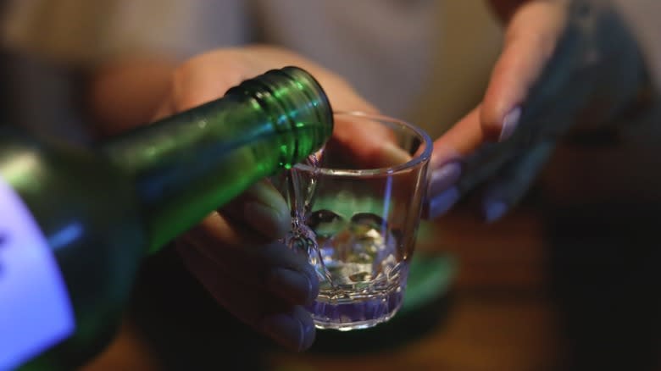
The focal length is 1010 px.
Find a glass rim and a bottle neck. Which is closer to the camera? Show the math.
Glass rim: at (378, 170), depth: about 33.5 cm
Bottle neck: at (216, 153), depth: about 29.8 cm
Compare the depths: 29.8 < 33.5
Closer to the camera: bottle neck
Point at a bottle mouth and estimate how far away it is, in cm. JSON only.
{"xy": [292, 104], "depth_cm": 31.0}
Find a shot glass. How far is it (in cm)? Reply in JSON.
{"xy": [359, 216], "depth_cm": 37.0}
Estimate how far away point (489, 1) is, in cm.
46.4
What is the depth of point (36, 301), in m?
0.259
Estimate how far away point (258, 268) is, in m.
0.339
